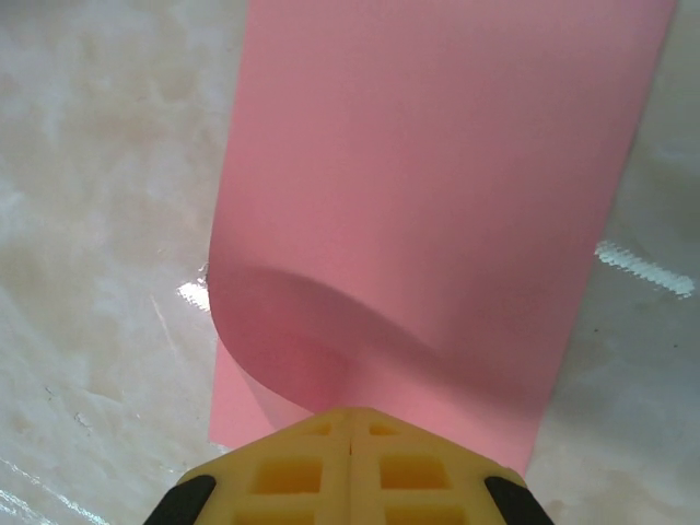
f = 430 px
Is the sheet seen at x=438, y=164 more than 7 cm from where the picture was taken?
Yes.
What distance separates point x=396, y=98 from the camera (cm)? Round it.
10
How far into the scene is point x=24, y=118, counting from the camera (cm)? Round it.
13
